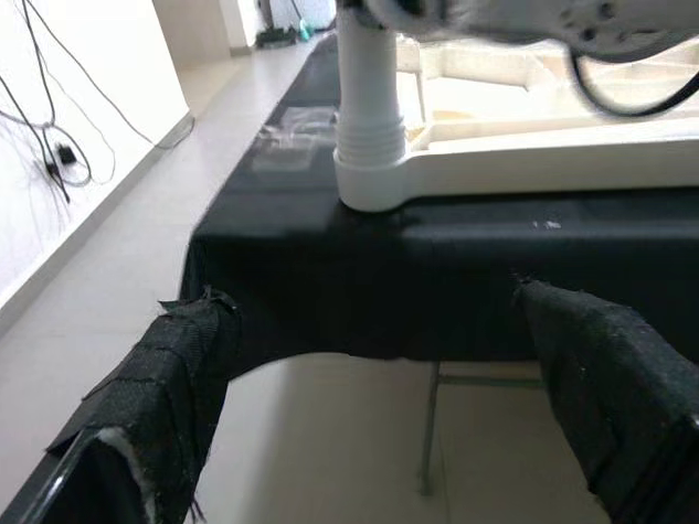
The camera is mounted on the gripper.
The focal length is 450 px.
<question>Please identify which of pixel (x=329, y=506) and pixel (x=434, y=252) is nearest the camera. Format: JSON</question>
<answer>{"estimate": "pixel (x=434, y=252)"}</answer>
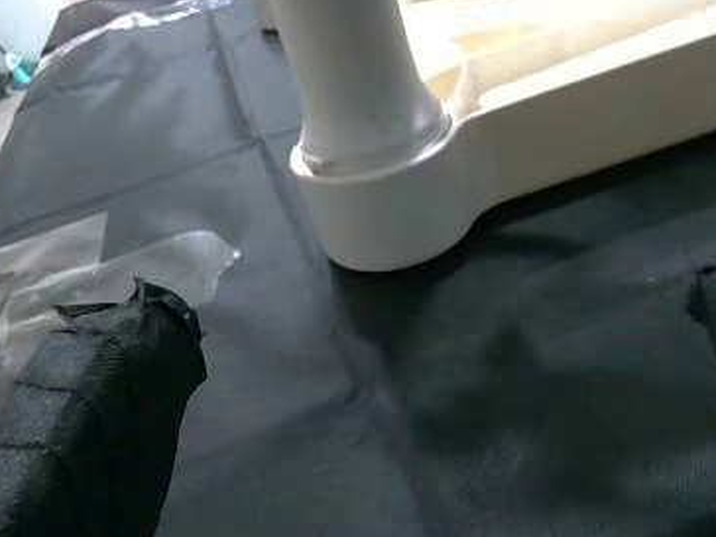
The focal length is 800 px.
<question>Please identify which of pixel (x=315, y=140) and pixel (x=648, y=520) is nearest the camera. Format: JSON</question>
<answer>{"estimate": "pixel (x=648, y=520)"}</answer>
